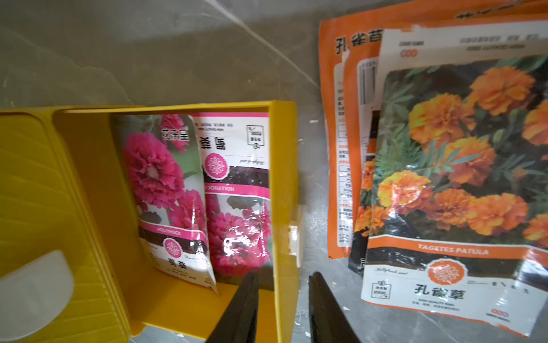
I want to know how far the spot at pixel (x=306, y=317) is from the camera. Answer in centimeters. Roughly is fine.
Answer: 22 cm, roughly.
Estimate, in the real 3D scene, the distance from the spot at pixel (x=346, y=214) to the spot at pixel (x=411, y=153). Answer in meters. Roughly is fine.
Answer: My estimate is 0.07 m.
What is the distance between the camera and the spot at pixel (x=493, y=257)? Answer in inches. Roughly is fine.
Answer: 5 in, roughly.
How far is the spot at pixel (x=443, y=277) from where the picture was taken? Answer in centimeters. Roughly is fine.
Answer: About 15 cm.
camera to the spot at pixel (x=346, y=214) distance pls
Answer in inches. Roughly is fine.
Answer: It's 6 in away.
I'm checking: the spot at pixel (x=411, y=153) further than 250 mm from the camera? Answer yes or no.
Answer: No.
